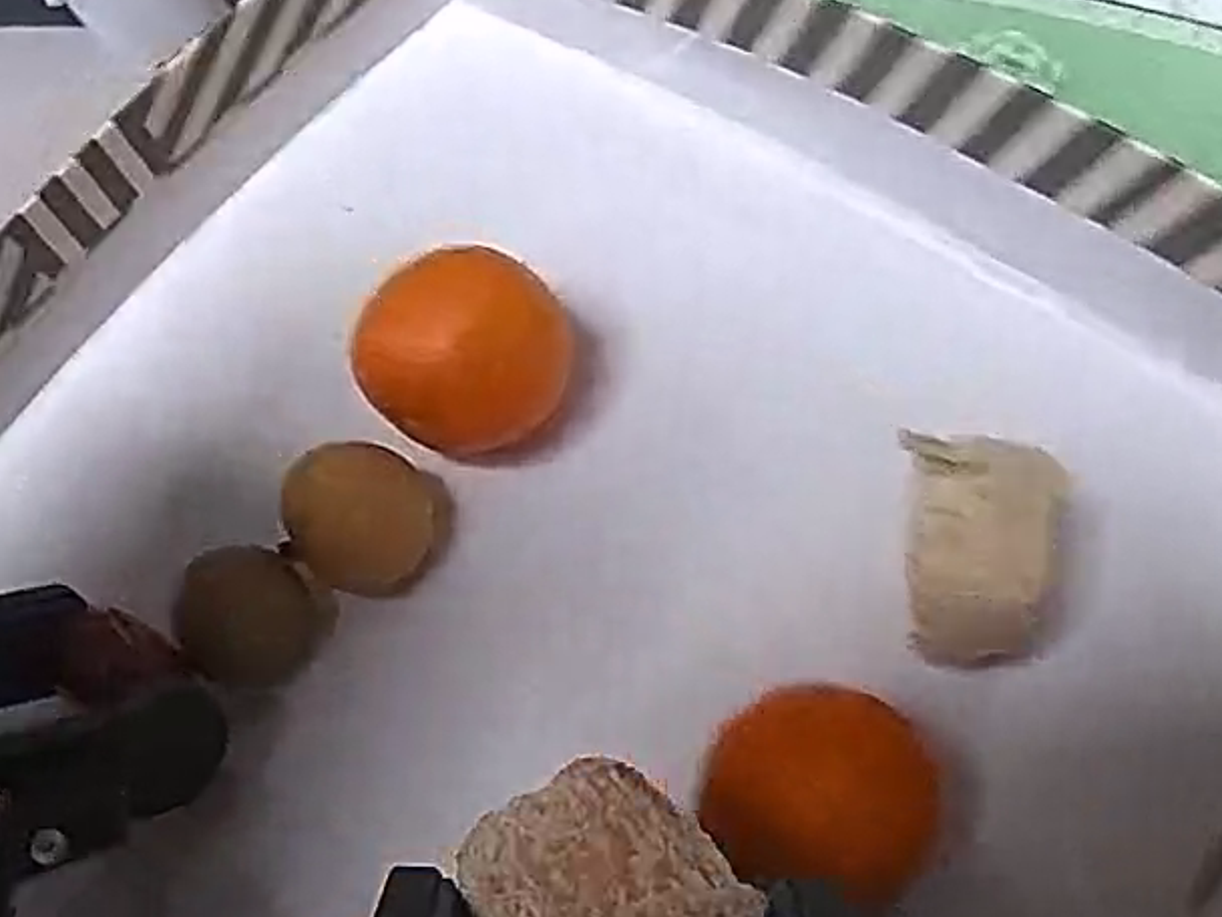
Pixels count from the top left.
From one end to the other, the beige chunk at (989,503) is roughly 2.9cm.
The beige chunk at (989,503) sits 15.2cm from the camera.
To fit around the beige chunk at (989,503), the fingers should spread 1.9cm.
